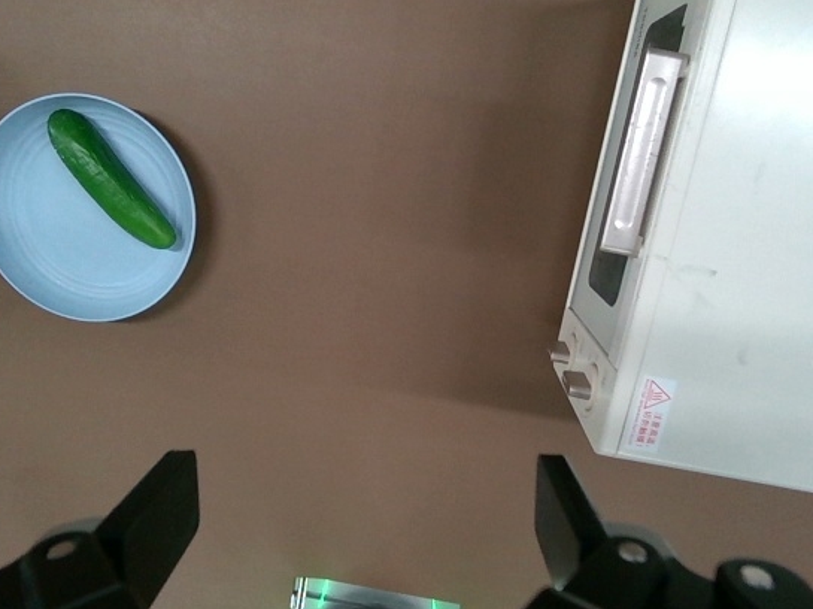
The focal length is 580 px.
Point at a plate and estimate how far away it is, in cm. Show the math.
Position in the image: (51, 241)
Edge pixels: (83, 94), (83, 320)
Size in the image = 320 - 94 = 226 px
True size: about 22.6 cm
Depth = focal length * true size / size in the image = 580 * 22.6 / 226 = 58.0 cm
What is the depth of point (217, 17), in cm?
54.8
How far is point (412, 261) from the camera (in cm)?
58.9
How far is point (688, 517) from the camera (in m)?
0.633
